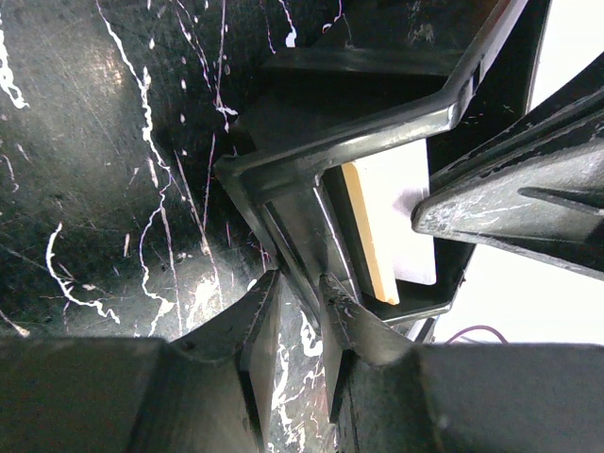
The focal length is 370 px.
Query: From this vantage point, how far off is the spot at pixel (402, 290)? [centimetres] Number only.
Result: 17.8
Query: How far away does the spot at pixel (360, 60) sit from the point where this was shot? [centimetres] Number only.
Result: 12.4
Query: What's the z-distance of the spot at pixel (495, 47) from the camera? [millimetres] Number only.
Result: 111
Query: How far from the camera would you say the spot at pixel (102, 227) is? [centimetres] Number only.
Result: 10.9
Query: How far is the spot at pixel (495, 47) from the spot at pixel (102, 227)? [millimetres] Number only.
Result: 131
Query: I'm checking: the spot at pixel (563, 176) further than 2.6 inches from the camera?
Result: yep
